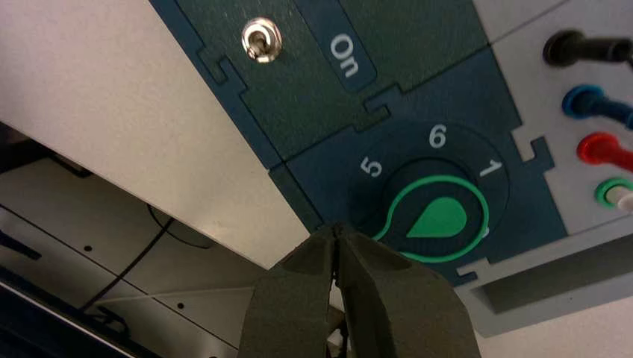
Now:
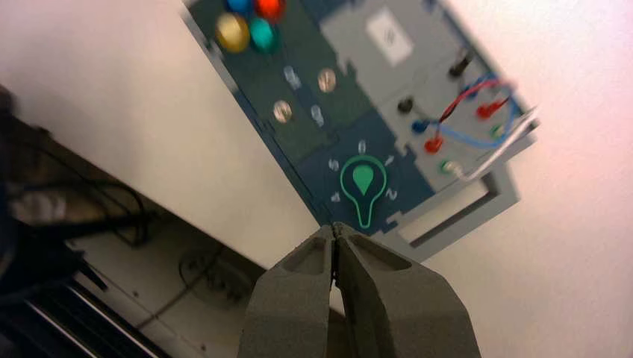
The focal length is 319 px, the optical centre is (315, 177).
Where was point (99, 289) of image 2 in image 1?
[31, 259]
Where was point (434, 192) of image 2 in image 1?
[569, 232]
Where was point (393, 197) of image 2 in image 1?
[482, 236]
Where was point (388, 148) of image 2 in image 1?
[495, 139]
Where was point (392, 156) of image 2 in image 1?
[499, 164]
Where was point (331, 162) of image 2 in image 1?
[368, 163]
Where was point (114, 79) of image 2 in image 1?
out of view
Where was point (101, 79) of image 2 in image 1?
out of view
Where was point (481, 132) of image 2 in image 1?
out of view
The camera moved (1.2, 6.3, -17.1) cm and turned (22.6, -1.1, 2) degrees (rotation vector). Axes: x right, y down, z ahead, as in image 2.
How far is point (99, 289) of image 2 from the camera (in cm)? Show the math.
In image 1: (31, 259)
Lens distortion: small
Without the rotation = (31, 259) rotated by (-22.6, 1.1, -2) degrees = (-12, 427)
Disparity in y = 427 - 289 = 138 px
Pixels from centre = 427 - 177 = 250 px
Depth = (focal length · move down - pixels from centre · move ahead) / disparity = (319 · 6.3 - 250 · (-17.1)) / 138 = (2009.7 - (-4275)) / 138 = 6284.7 / 138 = 45.5 cm
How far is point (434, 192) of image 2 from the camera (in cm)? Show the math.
In image 1: (569, 232)
Lens distortion: small
Without the rotation = (569, 232) rotated by (-22.6, 1.1, -2) degrees = (626, 370)
Disparity in x = 626 - 434 = 192 px
Pixels from centre = 626 - 315 = 311 px
Depth = (focal length · move right - pixels from centre · move ahead) / disparity = (319 · 1.2 - 311 · (-17.1)) / 192 = (382.8 - (-5318.1)) / 192 = 5700.9 / 192 = 29.7 cm
